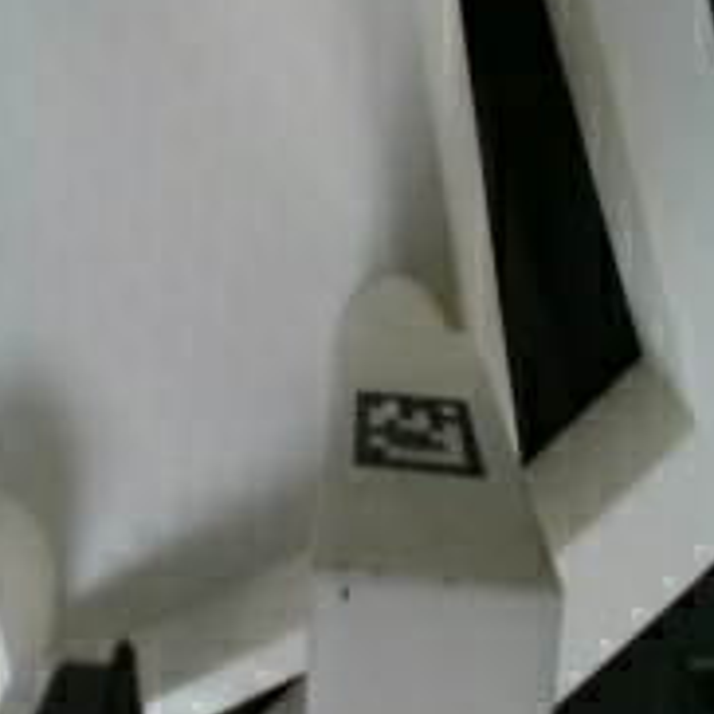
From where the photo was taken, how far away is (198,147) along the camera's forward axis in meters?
0.15

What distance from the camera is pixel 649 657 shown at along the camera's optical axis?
0.588ft

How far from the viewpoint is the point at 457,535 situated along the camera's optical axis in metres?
0.08

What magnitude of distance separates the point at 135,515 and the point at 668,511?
136 millimetres

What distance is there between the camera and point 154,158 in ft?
0.51

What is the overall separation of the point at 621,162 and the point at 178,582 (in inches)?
5.06

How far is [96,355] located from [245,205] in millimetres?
46

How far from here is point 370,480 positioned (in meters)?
0.09

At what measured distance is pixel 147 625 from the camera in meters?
0.17

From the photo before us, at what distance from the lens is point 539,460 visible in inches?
6.55

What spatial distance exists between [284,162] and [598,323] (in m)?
0.08

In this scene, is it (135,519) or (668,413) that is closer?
(668,413)

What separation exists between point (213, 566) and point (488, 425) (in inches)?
3.77

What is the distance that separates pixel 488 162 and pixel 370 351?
0.05m

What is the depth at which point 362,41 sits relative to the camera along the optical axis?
0.15 m

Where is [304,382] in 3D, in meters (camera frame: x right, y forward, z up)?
(-0.014, 0.164, -0.004)

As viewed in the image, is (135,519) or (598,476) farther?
(135,519)

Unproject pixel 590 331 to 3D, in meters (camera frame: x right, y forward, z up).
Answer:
(0.061, 0.163, 0.004)

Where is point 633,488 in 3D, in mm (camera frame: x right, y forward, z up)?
(63, 142, -17)

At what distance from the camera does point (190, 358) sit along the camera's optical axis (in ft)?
0.54
